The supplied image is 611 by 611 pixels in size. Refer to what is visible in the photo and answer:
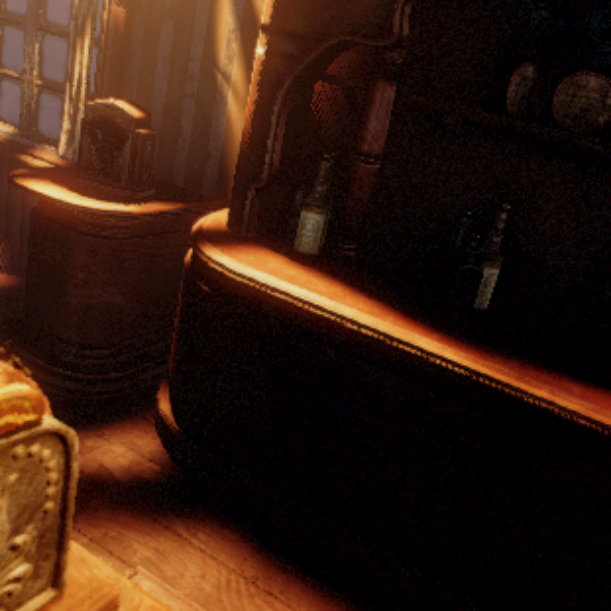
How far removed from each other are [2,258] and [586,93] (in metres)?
3.89

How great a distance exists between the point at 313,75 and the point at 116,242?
1191 millimetres

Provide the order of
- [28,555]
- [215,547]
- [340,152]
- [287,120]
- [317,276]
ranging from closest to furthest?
[28,555]
[215,547]
[317,276]
[287,120]
[340,152]

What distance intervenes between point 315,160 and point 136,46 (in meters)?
1.36

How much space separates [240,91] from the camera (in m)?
3.34

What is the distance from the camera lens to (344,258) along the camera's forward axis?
2.82 meters

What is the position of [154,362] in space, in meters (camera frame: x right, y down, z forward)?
(-0.80, 0.30, 3.45)

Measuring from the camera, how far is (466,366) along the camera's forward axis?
2.10 metres

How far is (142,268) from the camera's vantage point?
320cm

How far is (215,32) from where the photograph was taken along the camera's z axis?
335cm

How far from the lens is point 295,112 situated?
2865 mm

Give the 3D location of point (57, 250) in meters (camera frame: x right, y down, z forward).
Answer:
(-1.16, -0.27, 3.07)

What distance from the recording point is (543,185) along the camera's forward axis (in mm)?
2577

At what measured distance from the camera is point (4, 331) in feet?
11.1

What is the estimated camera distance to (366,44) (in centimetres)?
248

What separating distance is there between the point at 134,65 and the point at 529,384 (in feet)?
9.49

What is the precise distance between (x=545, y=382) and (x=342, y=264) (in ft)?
3.48

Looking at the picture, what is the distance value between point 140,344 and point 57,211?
31.8 inches

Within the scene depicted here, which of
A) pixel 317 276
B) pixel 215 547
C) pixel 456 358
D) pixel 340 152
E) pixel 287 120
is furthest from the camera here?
pixel 340 152

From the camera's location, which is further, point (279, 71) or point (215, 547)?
point (279, 71)

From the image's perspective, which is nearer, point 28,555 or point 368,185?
point 28,555

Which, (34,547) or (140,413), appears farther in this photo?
(140,413)

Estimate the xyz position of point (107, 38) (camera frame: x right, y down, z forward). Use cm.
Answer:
(-111, -152, 363)
